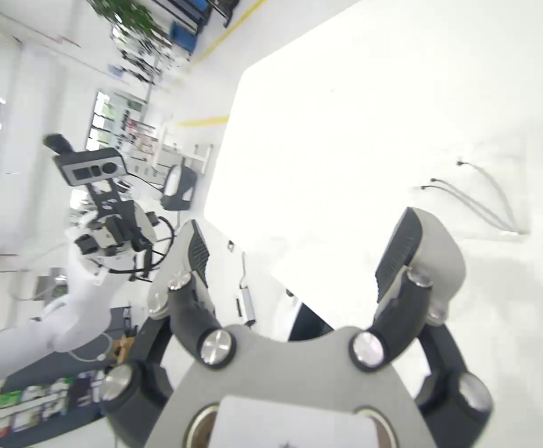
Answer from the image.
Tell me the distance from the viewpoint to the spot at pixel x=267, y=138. 54.1cm.
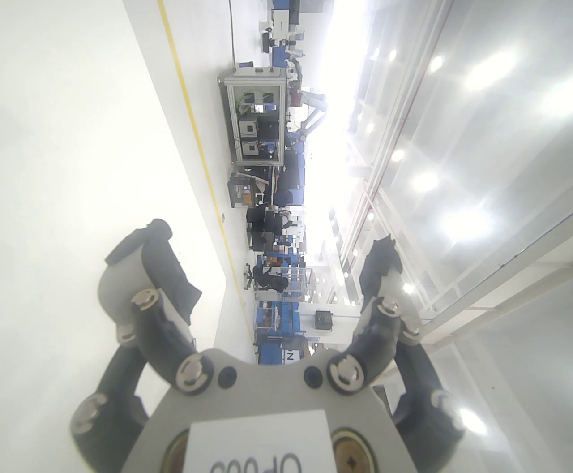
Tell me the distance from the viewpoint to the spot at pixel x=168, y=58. 154.9cm.
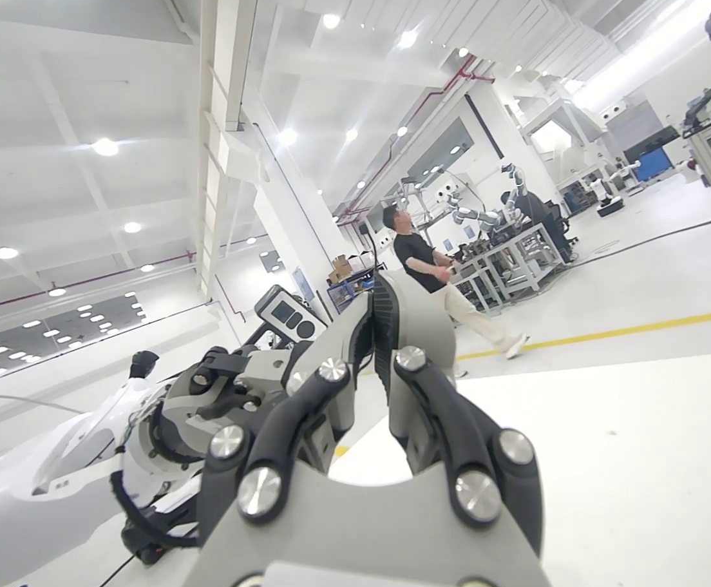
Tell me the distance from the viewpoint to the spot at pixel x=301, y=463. 6.6cm.
